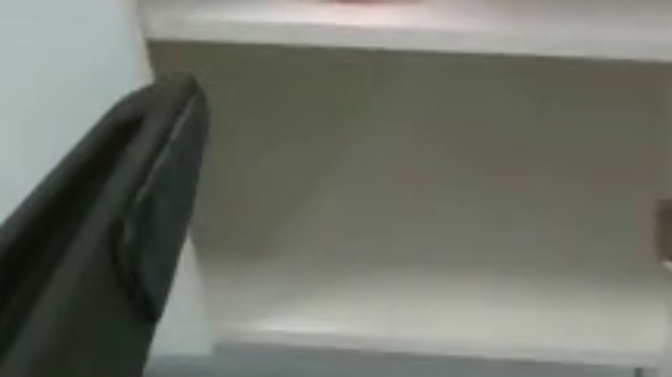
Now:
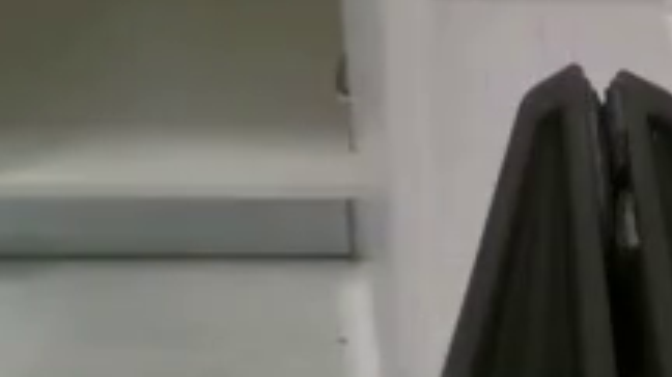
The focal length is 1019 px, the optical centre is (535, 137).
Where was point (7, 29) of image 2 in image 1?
[261, 143]
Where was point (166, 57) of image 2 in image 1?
[433, 185]
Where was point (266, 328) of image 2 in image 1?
out of view
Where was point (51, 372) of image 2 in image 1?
out of view
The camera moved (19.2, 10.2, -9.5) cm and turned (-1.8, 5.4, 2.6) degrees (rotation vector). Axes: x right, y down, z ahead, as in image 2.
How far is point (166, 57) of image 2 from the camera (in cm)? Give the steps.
Same point in image 1: (433, 185)
Lens distortion: small
With the camera's turn undone = (433, 185) rotated by (1.8, -5.4, -2.6) degrees = (337, 160)
Parallax in x = 337 - 166 = 171 px
Pixels from centre = 337 - 535 = -198 px
Depth = (focal length * move right - pixels from centre * move ahead) / parallax = (1019 * 19.2 - (-198) * (-9.5)) / 171 = (19564.8 - 1881) / 171 = 17683.8 / 171 = 103.4 cm
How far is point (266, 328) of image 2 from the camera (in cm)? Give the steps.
Same point in image 1: out of view, so can't triangulate
Depth by eye ~ 93.4 cm
